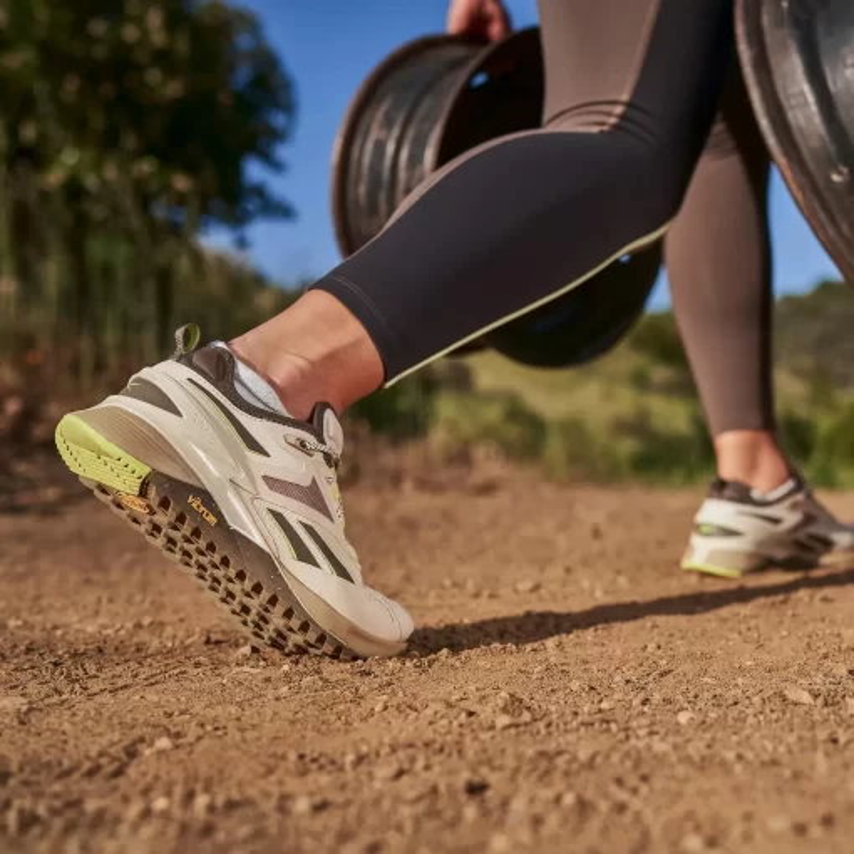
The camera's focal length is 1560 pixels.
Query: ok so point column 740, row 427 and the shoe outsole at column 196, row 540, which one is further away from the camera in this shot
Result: Point column 740, row 427 sits farther back.
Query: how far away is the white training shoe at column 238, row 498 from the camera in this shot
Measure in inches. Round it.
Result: The white training shoe at column 238, row 498 sits about 34 inches away.
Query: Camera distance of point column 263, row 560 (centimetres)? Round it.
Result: Point column 263, row 560 sits about 86 centimetres away.
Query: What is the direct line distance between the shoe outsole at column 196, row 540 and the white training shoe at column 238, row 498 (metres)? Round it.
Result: 0.03 metres or so.
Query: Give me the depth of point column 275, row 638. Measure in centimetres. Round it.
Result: Its depth is about 89 centimetres.
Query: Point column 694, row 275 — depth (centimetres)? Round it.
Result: It's 128 centimetres away.
